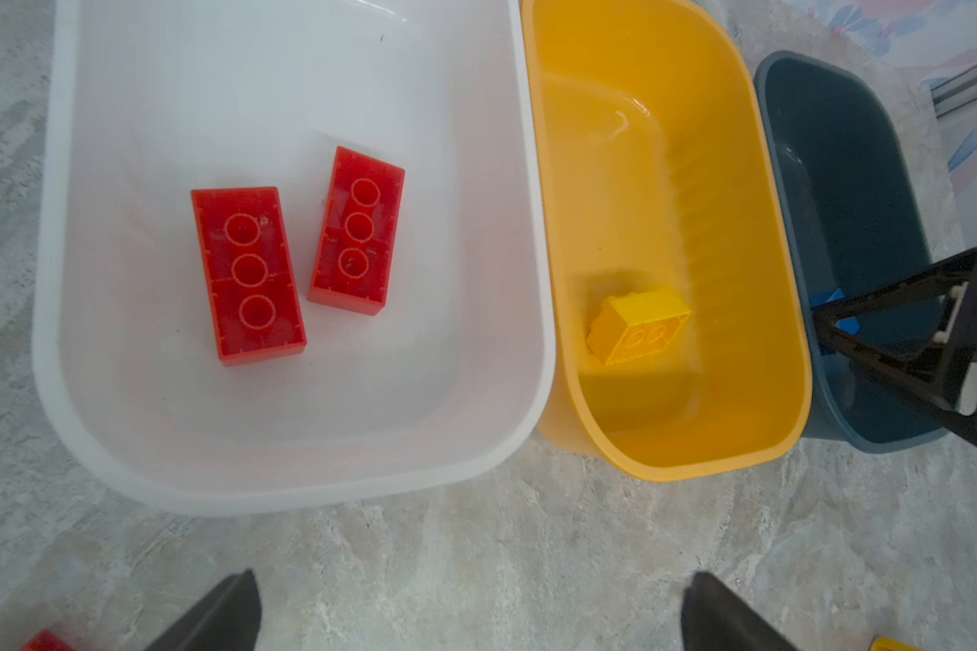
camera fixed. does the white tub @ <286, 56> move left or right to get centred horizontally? Right.
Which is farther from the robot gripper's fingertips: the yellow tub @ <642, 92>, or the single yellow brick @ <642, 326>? The yellow tub.
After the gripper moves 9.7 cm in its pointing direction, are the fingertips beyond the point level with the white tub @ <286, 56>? No.
